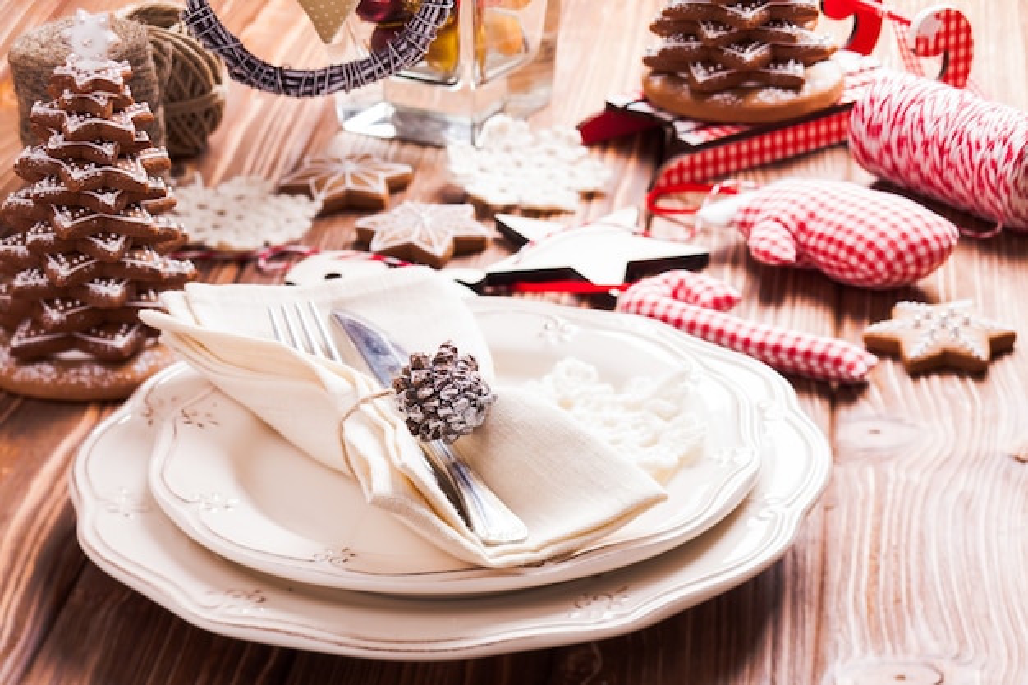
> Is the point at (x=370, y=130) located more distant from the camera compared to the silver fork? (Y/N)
Y
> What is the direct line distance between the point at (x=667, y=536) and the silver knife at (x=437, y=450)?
~0.09 metres
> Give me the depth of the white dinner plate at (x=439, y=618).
~0.79 metres
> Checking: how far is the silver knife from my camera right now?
~0.84 metres
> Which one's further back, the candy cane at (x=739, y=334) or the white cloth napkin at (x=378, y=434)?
the candy cane
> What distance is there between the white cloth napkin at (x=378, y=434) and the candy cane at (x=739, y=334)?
~0.24 metres
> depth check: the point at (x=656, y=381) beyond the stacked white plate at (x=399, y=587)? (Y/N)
Y
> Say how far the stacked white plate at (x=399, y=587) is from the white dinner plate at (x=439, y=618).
~0.02 metres
